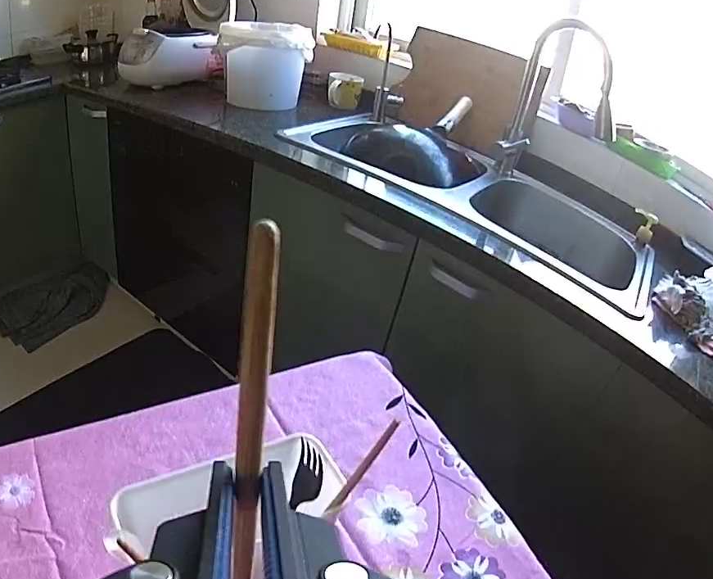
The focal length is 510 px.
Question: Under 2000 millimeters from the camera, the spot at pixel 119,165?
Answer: Yes.

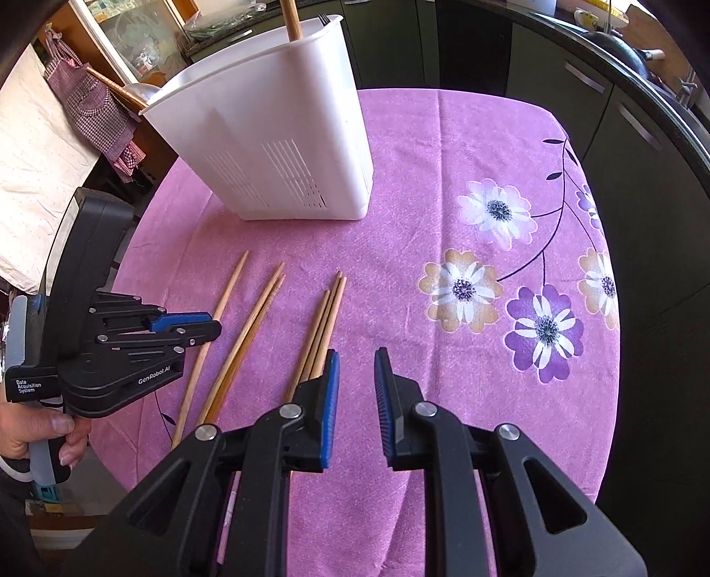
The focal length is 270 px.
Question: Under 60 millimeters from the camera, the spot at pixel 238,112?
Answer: No.

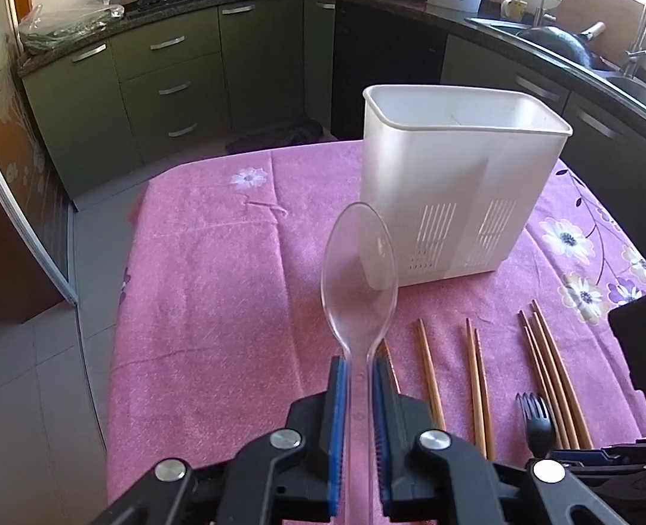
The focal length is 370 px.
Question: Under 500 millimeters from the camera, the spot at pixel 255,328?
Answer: Yes.

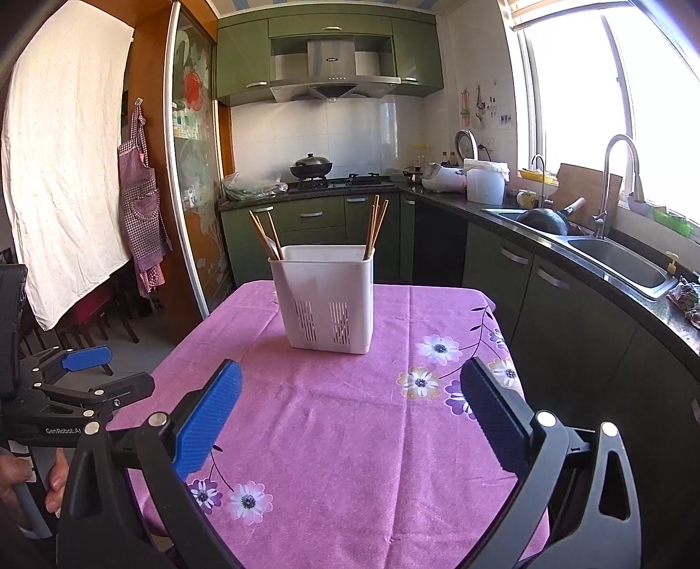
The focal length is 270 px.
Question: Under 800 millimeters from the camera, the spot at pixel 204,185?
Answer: No.

